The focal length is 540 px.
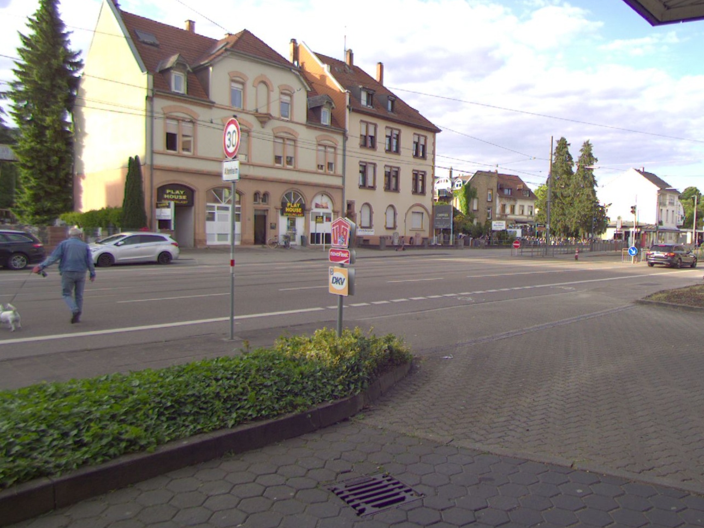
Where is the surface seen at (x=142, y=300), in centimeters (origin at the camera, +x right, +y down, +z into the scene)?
(-466, 79, 1270)

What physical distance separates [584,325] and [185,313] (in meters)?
7.80

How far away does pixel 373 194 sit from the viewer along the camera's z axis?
47625mm

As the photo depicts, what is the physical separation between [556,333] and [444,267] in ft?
49.3

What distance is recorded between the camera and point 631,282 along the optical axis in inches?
717

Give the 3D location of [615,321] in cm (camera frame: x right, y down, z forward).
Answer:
(524, 109, 1018)

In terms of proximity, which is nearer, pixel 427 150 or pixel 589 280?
pixel 589 280

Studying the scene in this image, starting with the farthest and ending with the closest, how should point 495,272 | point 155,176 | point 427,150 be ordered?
point 427,150 → point 155,176 → point 495,272

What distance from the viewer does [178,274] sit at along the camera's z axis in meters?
18.7

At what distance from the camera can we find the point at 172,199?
1404 inches

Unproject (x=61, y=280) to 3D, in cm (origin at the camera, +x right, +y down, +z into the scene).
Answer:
(-511, 29, 1020)

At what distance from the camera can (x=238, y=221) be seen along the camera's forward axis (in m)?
38.9

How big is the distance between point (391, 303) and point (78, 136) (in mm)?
36275

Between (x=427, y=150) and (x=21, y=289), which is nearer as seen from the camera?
(x=21, y=289)

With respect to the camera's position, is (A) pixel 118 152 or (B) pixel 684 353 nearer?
(B) pixel 684 353

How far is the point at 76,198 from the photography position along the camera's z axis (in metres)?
42.3

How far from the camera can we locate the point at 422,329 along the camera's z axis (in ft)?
31.7

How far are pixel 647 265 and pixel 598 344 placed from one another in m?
23.8

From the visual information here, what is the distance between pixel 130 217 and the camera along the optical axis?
109 ft

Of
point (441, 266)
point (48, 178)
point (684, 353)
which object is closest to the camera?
point (684, 353)

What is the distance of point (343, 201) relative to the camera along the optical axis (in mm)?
45247

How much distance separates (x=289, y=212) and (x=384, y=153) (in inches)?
458

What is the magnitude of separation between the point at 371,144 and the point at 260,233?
13.4 m
